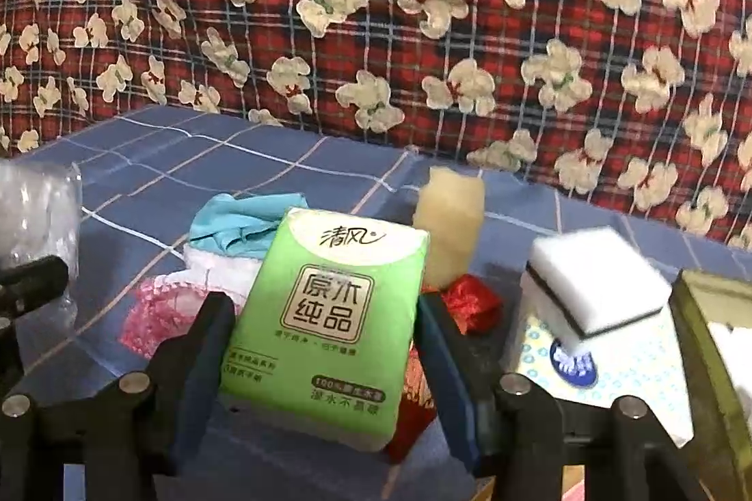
Operator: How wide should I open the fingers to get around the green tissue pack @ x=322, y=337, in centimetres? Just the number.
Robot: 4.6
Operator: For this image, determine the depth of the green tissue pack @ x=322, y=337. In centimetres, please. Just the number.
Robot: 10.4
